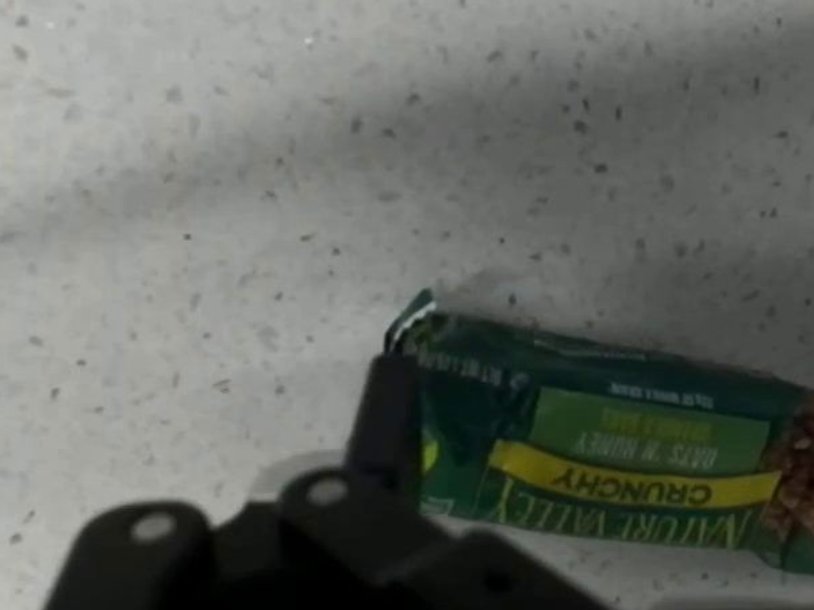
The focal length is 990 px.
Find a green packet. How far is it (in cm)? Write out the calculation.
Pixel: (595, 440)
Endpoints: (614, 538), (656, 352)
Size in pixels = √((656 - 614)² + (538 - 352)²) = 191 px
Actual size ≈ 4.1 cm
Distance = focal length × actual size / size in pixels = 990 × 4.1 / 191 = 21.3 cm
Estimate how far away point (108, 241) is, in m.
0.197
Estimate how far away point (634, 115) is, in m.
0.206
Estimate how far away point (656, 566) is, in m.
0.249
